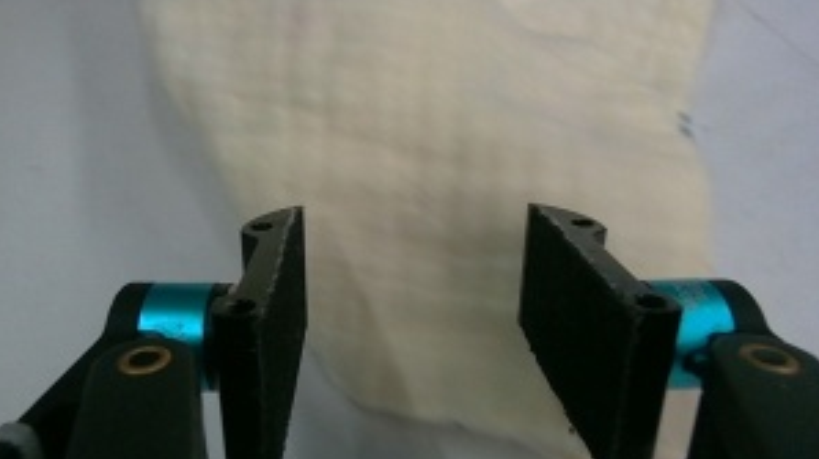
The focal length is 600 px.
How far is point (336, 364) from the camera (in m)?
0.135
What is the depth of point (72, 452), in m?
0.055
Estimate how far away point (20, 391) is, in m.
0.138
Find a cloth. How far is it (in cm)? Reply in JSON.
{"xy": [432, 138], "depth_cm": 15.8}
